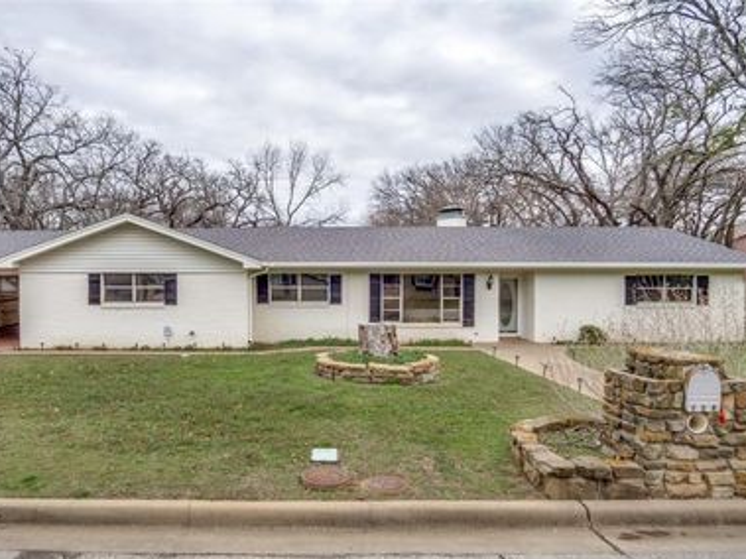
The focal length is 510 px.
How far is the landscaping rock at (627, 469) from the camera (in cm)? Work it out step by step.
Edge pixels: (611, 469), (643, 470)
True span ≈ 24.7 cm
Span in the image = √((643 - 611)² + (470 - 469)²) = 32 px
Depth = focal length × true span / span in the image = 510 × 24.7 / 32 = 393.7 cm
